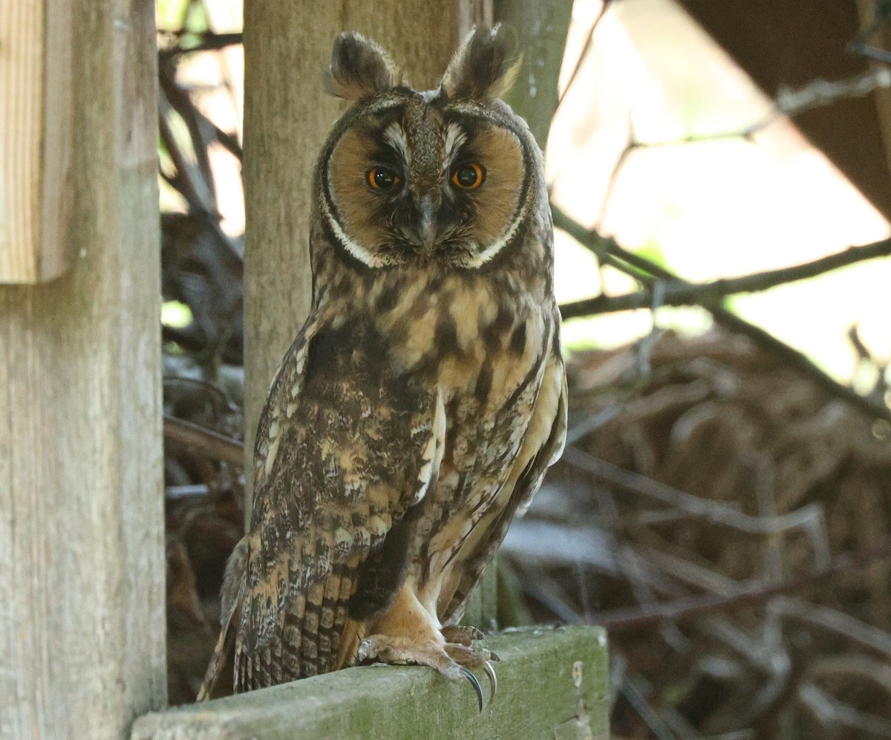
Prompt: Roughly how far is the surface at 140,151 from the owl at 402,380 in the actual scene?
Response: 0.196 m.

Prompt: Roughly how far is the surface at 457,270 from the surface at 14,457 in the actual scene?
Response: 0.244 m.

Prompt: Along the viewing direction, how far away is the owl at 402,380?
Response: 0.679 m.

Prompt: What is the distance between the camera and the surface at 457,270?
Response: 0.697 m.

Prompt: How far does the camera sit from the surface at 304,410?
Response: 0.692 m.

